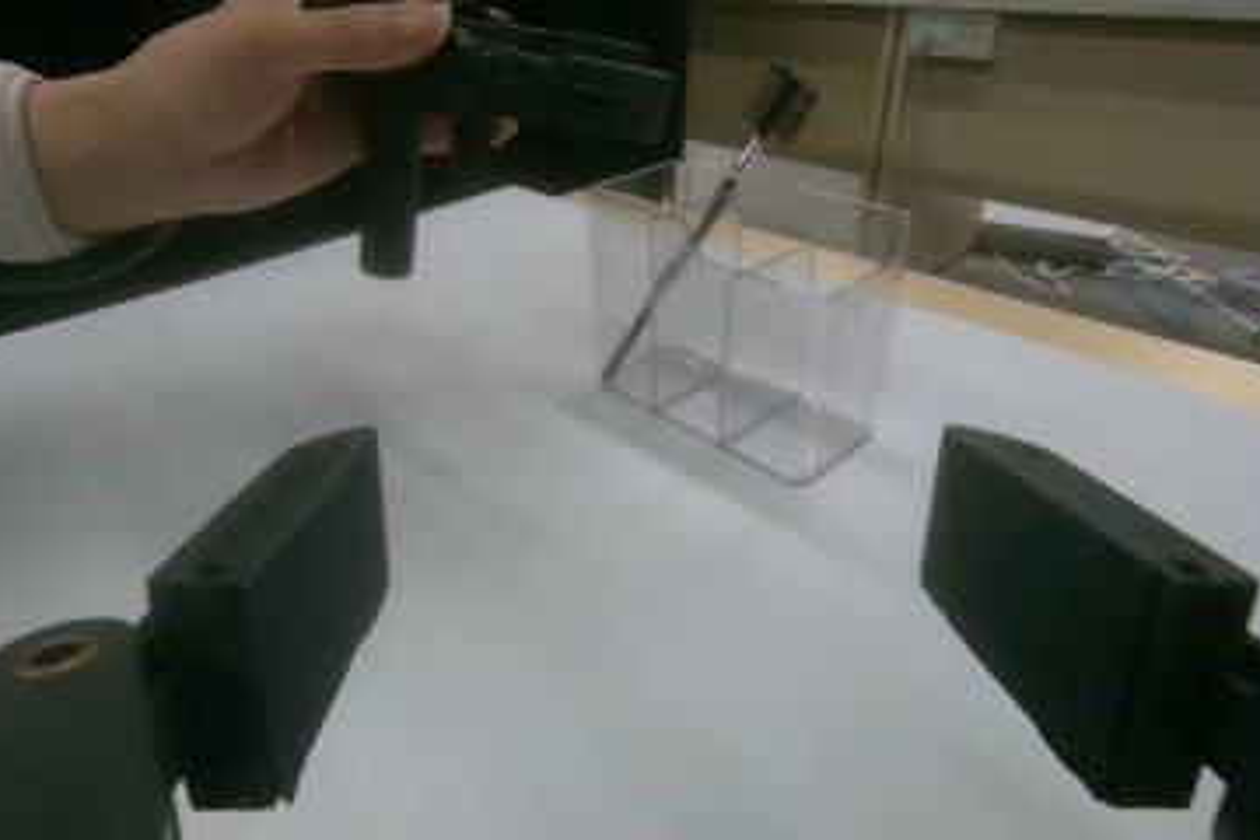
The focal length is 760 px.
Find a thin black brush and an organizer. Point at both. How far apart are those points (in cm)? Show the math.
Thin black brush: at (782, 85), depth ≈ 29.1 cm
Organizer: at (754, 288), depth ≈ 28.5 cm
Difference across the image ≈ 8.0 cm
Depth difference = 29.1 - 28.5 = 0.6 cm
Straight-line distance = √(difference across the image² + depth difference²) = √(8.0² + 0.6²) = 8.0 cm
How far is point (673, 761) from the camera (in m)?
0.217
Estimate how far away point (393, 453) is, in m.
0.352
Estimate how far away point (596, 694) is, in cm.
23.7
